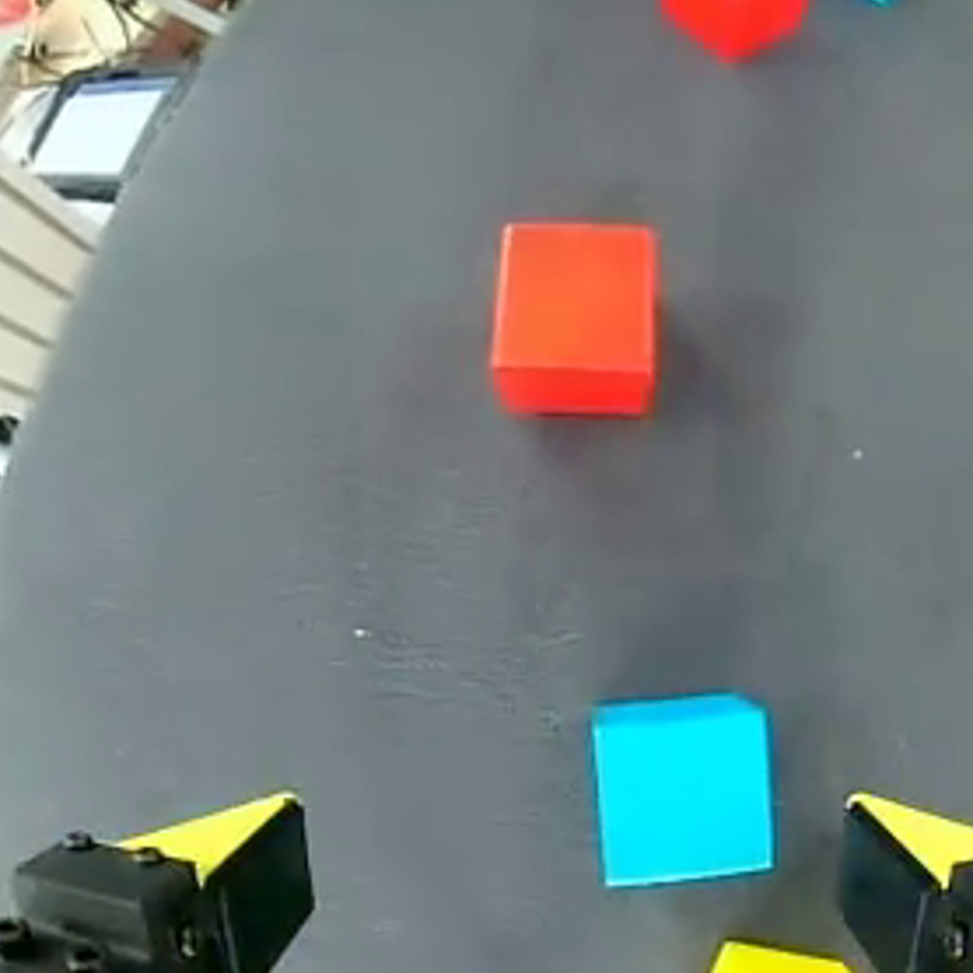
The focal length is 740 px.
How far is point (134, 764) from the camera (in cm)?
15.1
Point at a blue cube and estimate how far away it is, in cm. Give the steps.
Location: (684, 768)
Edges: (600, 796), (767, 782)
Size in the image = sqrt((767 - 600)**2 + (796 - 782)**2) = 168 px
True size ~ 2.9 cm
Depth = focal length * true size / size in the image = 740 * 2.9 / 168 = 12.8 cm
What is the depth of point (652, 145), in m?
0.164
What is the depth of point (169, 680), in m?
0.153
